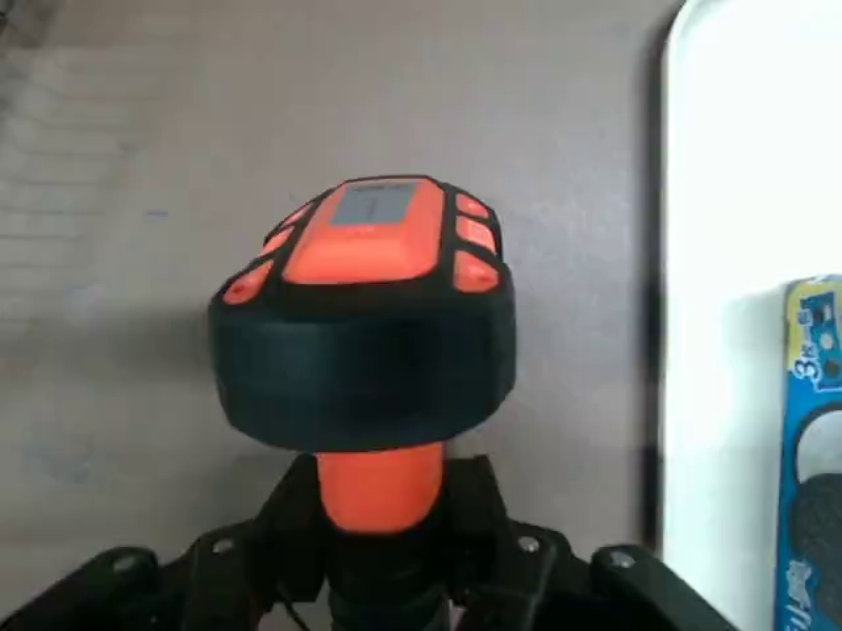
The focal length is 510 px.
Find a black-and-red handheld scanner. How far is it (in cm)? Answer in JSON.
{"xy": [363, 334], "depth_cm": 7.9}
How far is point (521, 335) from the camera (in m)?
0.20
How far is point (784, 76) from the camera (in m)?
0.18
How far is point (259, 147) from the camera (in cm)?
19.7
